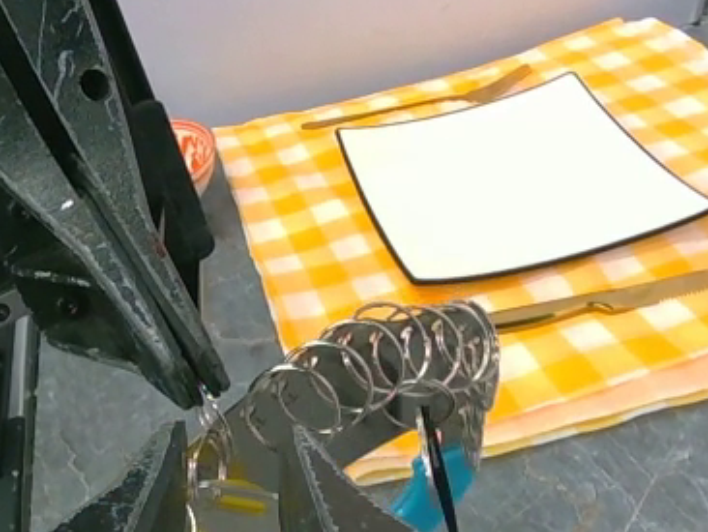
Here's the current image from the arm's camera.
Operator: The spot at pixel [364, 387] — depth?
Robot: roughly 174 millimeters
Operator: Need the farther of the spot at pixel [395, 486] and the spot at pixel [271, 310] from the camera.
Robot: the spot at pixel [271, 310]
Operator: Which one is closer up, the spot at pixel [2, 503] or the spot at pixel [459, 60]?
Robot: the spot at pixel [2, 503]
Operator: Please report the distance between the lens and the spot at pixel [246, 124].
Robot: roughly 751 millimeters
